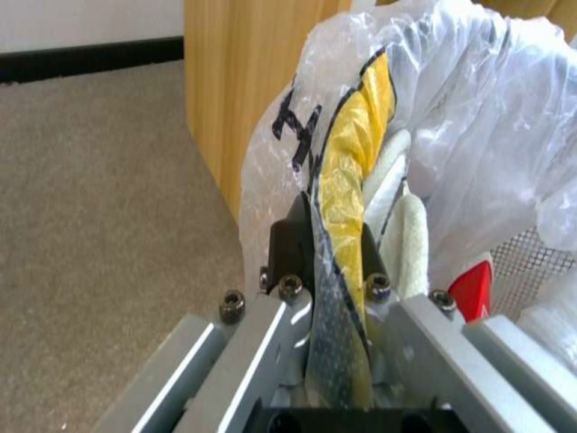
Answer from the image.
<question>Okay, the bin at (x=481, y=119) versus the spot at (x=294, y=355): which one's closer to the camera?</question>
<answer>spot at (x=294, y=355)</answer>
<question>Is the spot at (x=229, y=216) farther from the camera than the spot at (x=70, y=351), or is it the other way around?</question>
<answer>spot at (x=229, y=216)</answer>
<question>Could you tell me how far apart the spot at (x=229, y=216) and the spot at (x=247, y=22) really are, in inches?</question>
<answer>11.3</answer>
